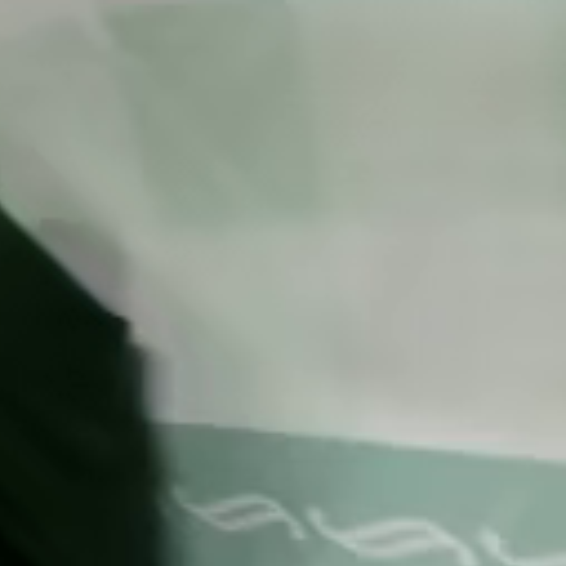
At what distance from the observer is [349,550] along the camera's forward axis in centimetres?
19.6

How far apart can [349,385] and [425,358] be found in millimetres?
16

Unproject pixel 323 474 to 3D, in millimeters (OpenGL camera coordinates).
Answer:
(8, -36, -195)

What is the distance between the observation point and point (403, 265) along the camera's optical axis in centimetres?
17.5

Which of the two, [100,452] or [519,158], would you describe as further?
[100,452]

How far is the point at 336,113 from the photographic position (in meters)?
0.174

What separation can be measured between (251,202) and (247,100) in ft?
0.058

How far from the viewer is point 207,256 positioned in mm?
196

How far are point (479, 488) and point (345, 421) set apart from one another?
0.088 feet

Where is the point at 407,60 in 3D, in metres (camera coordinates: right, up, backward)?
(0.018, 0.033, -0.165)

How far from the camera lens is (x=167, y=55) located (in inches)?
7.41

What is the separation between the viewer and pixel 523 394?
0.554ft

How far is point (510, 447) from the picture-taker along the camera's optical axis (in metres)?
0.172

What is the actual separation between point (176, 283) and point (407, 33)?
0.216 feet

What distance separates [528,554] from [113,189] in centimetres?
10.3

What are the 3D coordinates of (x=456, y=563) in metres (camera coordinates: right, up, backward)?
(0.031, -0.050, -0.183)

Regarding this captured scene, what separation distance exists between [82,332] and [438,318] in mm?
78

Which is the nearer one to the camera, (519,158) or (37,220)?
(519,158)

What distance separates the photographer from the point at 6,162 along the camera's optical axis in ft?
0.714

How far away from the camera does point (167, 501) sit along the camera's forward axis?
0.221 meters

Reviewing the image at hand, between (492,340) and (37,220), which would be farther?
(37,220)
